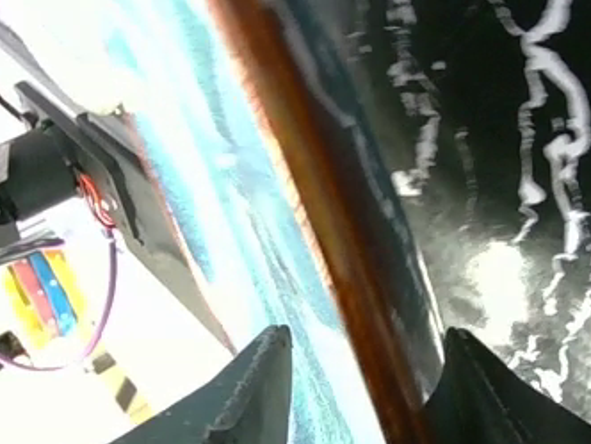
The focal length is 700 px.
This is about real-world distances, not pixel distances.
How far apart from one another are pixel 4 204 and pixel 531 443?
1.783 feet

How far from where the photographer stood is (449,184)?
0.693 feet

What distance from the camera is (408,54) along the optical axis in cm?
19.9

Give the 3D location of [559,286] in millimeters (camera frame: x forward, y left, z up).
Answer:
(191, -75, -18)

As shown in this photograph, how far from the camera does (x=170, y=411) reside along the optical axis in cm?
9.8

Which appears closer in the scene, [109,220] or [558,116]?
[558,116]

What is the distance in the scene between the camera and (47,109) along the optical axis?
1.974 ft

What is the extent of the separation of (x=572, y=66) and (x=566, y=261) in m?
0.06

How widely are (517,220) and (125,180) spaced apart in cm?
37.7

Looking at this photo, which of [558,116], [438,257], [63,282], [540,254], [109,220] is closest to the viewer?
[558,116]

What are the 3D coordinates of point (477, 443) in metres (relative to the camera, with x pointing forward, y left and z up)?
(0.090, -0.024, -0.029)

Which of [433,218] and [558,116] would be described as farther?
[433,218]

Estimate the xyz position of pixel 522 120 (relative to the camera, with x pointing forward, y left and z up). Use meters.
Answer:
(0.174, -0.058, 0.026)

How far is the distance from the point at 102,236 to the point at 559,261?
1.814ft

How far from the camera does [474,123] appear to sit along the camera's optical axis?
0.622ft

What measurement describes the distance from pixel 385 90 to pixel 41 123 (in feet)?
1.46

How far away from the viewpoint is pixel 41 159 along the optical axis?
57.1cm

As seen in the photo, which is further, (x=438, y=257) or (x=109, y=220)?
(x=109, y=220)

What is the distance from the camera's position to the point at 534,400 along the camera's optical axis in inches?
3.74

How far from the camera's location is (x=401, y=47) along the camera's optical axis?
200 millimetres

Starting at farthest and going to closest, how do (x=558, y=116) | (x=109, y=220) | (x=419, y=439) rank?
(x=109, y=220)
(x=558, y=116)
(x=419, y=439)

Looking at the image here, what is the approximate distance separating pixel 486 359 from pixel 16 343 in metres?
1.54

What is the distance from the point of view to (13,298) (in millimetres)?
1017
